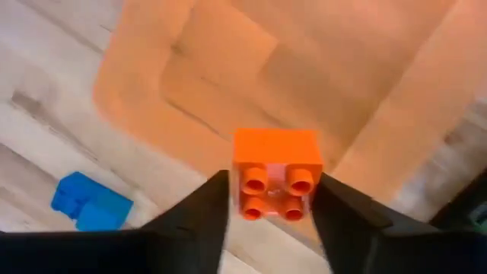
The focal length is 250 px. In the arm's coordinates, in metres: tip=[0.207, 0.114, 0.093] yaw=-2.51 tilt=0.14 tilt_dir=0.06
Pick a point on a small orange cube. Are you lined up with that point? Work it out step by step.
Small orange cube: at (275, 171)
Where the gripper would land: (272, 180)
Error right in the image ≈ 0.001 m
Error up in the image ≈ 0.013 m
Image right, in the arm's axes = (cos(yaw), sin(yaw)) = (cos(-2.51), sin(-2.51)) = (-0.807, -0.590)
Image up, in the arm's axes = (-sin(yaw), cos(yaw)) = (0.590, -0.807)
Move = error right × image right + error up × image up = 0.001 × (-0.807, -0.590) + 0.013 × (0.590, -0.807) = (0.007, -0.011) m
Goal = tip + move = (0.207, 0.114) + (0.007, -0.011) = (0.214, 0.103) m
Distance to move = √(0.007² + (-0.011)²) = 0.013 m
Lined up (within 0.02 m)? 0.013 < 0.02, so yes
